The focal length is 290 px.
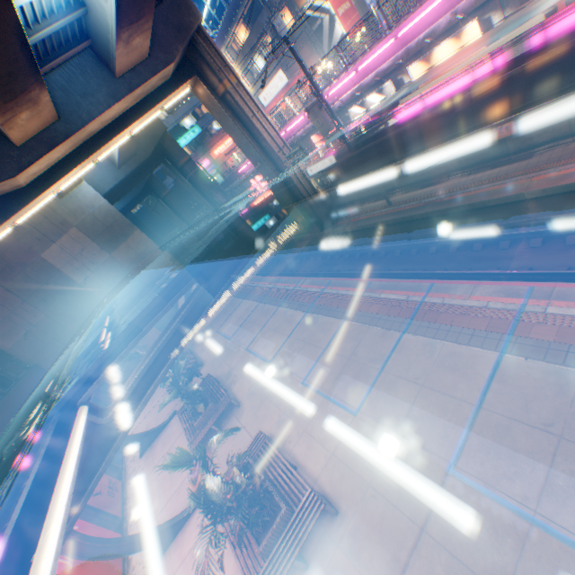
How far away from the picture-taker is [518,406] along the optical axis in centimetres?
642

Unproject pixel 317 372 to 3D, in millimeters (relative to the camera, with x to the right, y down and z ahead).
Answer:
(1201, 3389, 11477)

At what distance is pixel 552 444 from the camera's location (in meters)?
5.64

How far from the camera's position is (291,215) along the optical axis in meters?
27.9

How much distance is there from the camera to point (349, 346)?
11312mm

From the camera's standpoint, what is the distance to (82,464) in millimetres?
3006

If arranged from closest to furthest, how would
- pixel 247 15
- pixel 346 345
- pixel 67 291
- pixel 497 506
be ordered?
pixel 497 506
pixel 346 345
pixel 67 291
pixel 247 15

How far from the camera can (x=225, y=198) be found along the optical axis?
97.3 ft

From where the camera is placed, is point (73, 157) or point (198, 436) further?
point (73, 157)

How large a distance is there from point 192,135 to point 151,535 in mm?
50500

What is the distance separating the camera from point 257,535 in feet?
24.6

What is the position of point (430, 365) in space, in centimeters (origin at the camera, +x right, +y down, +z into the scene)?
(423, 229, 848)

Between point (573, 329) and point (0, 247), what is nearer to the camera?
point (573, 329)

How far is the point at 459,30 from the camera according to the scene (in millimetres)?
10070

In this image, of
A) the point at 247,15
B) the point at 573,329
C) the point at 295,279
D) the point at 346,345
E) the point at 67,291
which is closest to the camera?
the point at 573,329

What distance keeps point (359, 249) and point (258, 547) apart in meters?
15.0

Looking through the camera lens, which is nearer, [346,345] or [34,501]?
[34,501]

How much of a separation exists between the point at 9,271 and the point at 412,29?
88.7 ft

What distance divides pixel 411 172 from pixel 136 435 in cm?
2139

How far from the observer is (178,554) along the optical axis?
983cm

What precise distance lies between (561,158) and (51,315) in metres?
30.0

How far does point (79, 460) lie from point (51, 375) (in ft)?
26.3

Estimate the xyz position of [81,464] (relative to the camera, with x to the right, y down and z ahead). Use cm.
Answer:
(-215, 184, 300)
